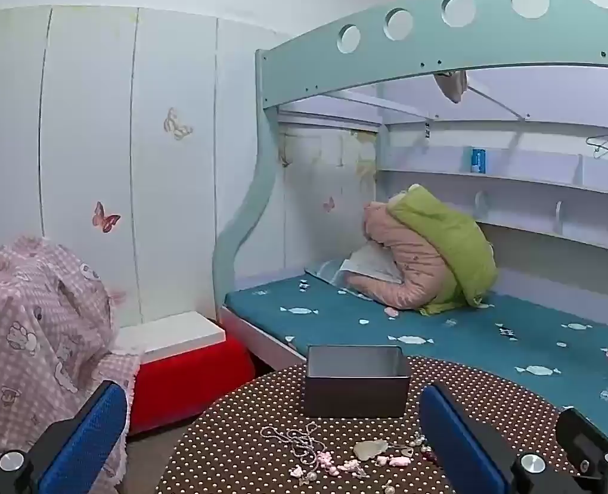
From the look of it, the spot at pixel (239, 49) is 5.3 ft from the camera.
Along the camera's viewing axis, the spot at pixel (468, 295) is 5.0 ft out.
The z-distance from the camera to the spot at pixel (568, 267) is 4.8 ft.
